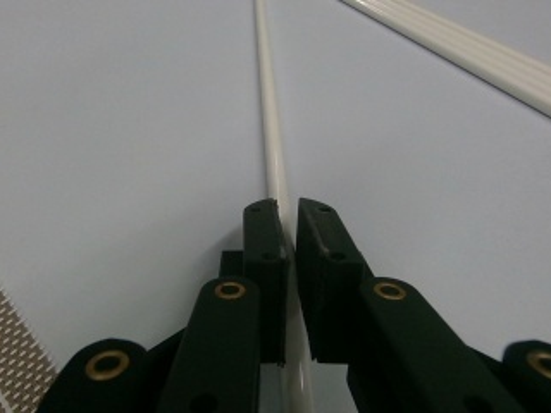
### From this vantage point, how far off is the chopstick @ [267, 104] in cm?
14.7

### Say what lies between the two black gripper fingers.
A thin white stick lies between the two black gripper fingers.

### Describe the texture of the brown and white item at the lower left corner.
woven

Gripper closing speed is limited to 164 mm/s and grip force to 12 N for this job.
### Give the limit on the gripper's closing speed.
164 mm/s

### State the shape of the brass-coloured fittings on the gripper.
round rings

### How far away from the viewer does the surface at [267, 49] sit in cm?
16.4

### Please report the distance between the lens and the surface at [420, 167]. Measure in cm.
13.8

